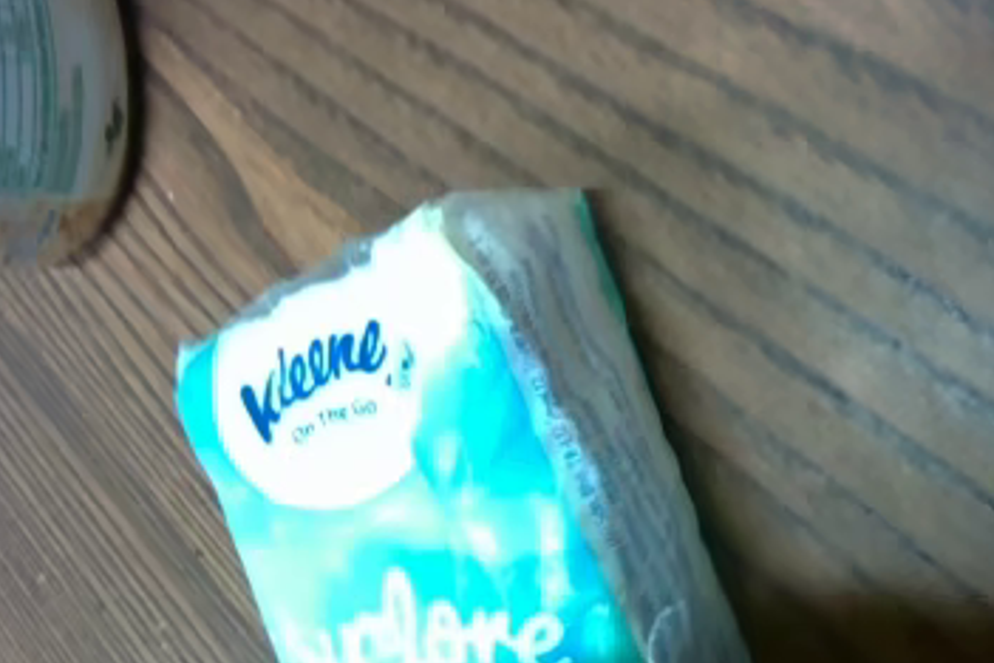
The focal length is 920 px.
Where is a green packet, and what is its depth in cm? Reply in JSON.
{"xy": [420, 415], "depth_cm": 8.8}
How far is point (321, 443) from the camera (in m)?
0.095
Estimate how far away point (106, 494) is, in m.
0.177
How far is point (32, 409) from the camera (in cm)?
18.6
